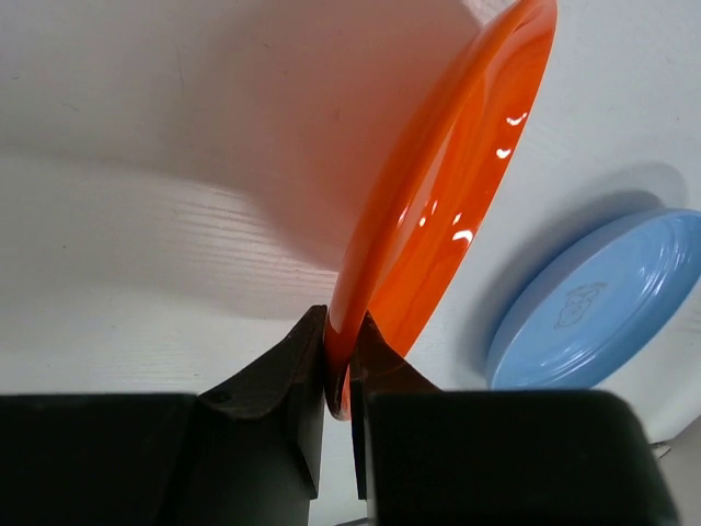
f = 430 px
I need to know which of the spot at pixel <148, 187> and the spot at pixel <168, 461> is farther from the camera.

spot at pixel <148, 187>

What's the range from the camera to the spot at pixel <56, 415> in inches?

1.3

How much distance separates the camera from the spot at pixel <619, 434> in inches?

1.2

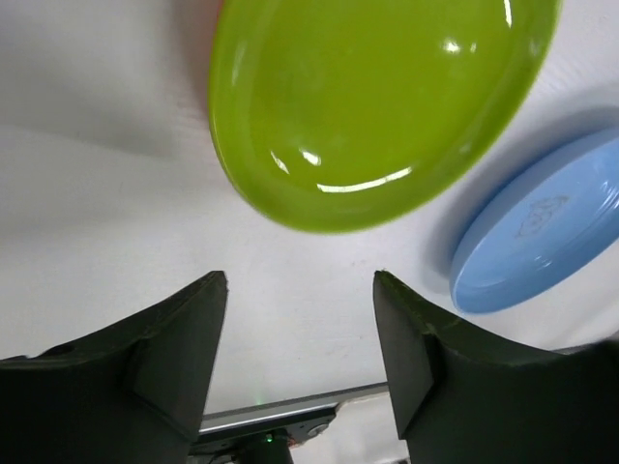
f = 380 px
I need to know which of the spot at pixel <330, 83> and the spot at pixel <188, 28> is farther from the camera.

spot at pixel <330, 83>

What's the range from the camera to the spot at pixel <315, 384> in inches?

15.9

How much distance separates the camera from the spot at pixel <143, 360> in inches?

3.0

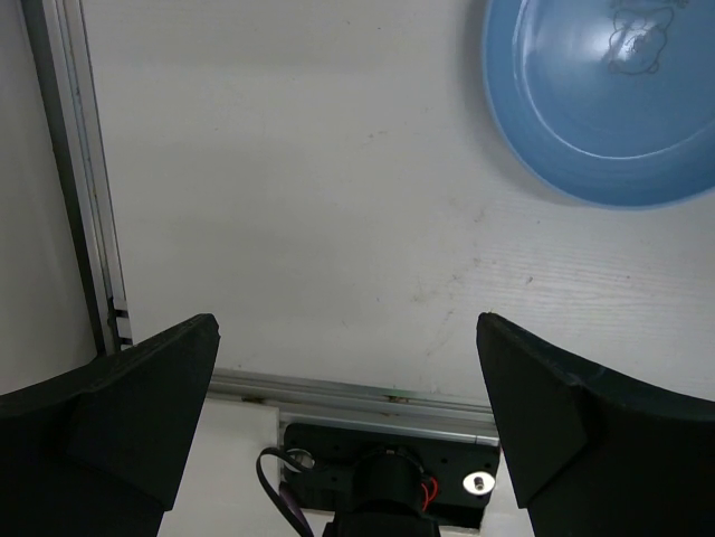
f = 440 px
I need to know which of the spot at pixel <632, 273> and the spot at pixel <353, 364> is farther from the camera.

spot at pixel <353, 364>

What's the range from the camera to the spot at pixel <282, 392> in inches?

15.6

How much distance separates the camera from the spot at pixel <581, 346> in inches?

13.8

